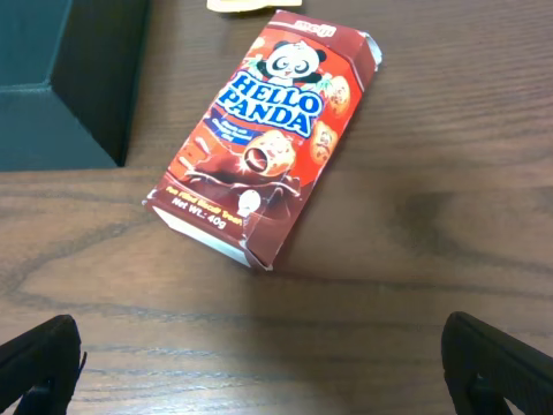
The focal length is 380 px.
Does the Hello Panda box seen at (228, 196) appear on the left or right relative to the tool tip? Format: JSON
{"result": "left"}

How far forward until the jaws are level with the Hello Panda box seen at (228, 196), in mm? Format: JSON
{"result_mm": 91}

